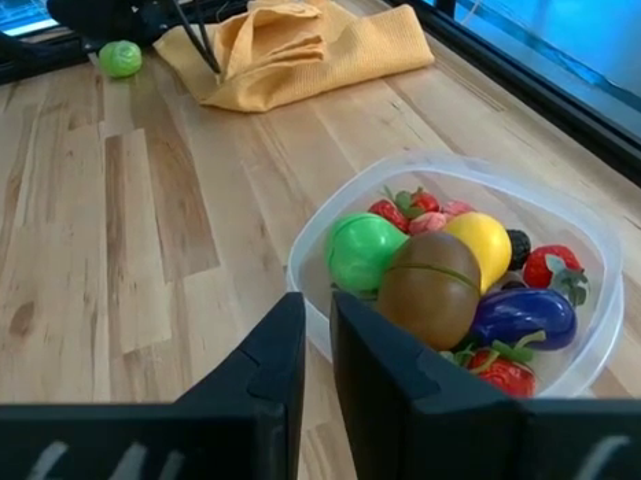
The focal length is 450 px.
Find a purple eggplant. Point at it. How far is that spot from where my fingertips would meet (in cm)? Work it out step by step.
Where the fingertips would meet: at (325, 313), depth ≈ 10.9 cm
Purple eggplant: at (526, 320), depth ≈ 23.8 cm
Forward = object depth - fingertip depth = 23.8 - 10.9 = 12.9 cm
Right of the fingertips ≈ 12.0 cm
Down from the fingertips ≈ 2.6 cm
Straight-line distance = sqrt(forward^2 + right^2 + down^2) = sqrt(12.9^2 + 12.0^2 + 2.6^2) = 17.8 cm
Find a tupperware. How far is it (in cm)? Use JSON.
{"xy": [601, 328], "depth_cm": 24.9}
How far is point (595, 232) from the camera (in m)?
0.269
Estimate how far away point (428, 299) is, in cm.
22.4
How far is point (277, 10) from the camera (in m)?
0.554
